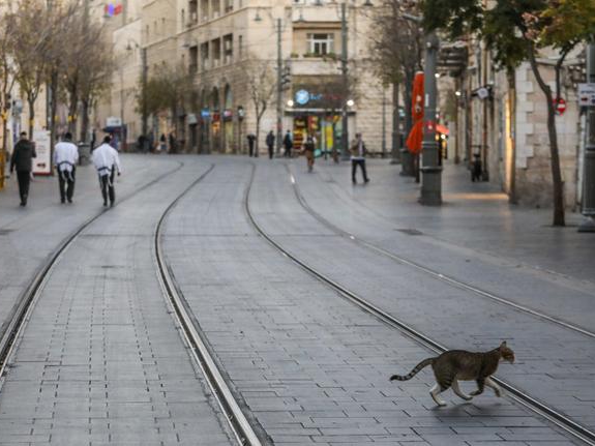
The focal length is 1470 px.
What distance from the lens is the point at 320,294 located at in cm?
1582

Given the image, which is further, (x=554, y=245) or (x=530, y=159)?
(x=530, y=159)

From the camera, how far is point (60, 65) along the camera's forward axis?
55416mm

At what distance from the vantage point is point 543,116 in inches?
1392

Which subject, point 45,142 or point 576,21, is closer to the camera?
point 576,21

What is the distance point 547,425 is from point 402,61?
147 feet

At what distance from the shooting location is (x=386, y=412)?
888cm

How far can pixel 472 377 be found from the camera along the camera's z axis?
9112mm

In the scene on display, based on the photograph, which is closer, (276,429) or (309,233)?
(276,429)

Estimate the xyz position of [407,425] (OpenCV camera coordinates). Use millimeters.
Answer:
(634, 1172, 8470)

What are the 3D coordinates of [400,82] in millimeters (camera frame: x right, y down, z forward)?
(4028, -5478, 57073)

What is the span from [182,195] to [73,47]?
22546 mm

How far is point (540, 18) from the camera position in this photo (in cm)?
2492

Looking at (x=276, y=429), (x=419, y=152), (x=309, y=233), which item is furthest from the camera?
(x=419, y=152)

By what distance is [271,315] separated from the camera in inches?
548

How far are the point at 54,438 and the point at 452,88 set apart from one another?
228 feet

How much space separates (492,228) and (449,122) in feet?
167

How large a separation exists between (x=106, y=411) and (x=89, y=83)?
6216 cm

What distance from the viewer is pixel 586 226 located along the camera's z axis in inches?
1020

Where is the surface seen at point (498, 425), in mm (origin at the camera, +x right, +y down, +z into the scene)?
(1166, 1178, 8519)

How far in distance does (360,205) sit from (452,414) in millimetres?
26407

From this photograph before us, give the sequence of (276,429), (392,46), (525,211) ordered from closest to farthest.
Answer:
(276,429) → (525,211) → (392,46)

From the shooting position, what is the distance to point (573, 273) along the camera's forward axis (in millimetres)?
18493
